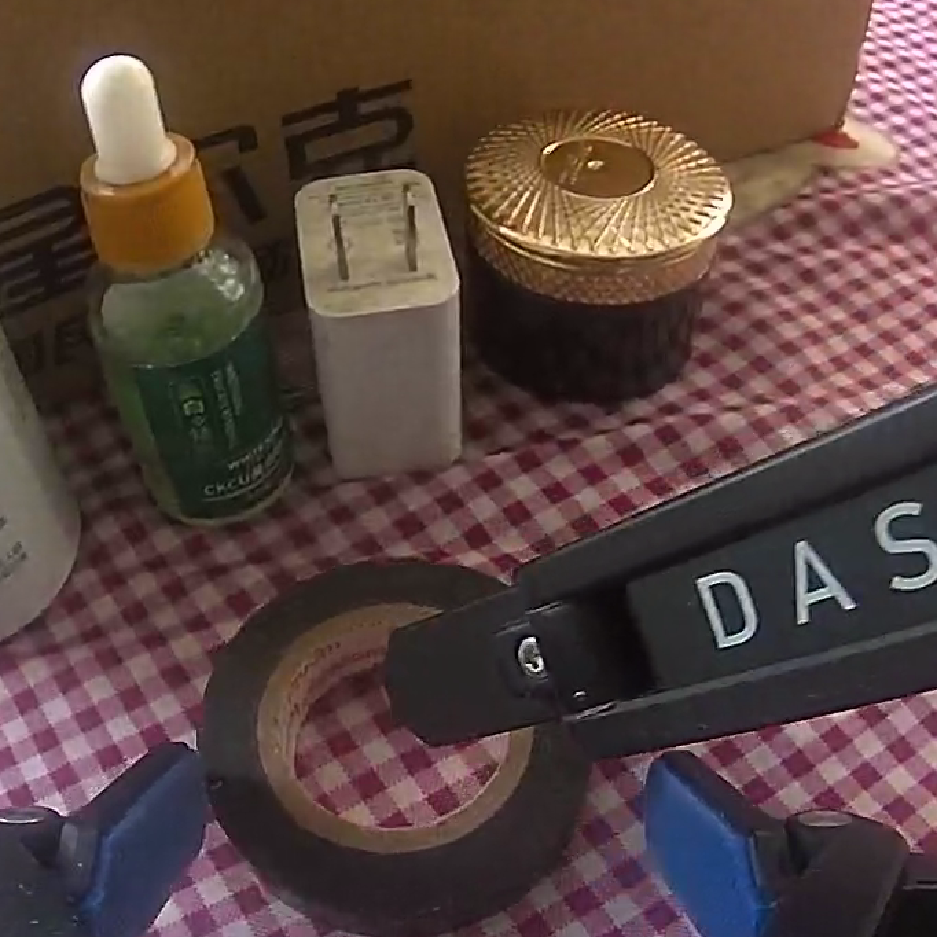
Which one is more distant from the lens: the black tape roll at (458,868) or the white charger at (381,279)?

The white charger.

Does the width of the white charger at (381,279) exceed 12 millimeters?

Yes.

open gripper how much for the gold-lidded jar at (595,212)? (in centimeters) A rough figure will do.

5 centimeters.

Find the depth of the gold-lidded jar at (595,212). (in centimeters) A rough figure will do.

19 centimeters.

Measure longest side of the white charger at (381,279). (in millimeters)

59 millimeters.

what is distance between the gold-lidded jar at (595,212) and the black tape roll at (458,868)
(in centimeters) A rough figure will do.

12 centimeters.

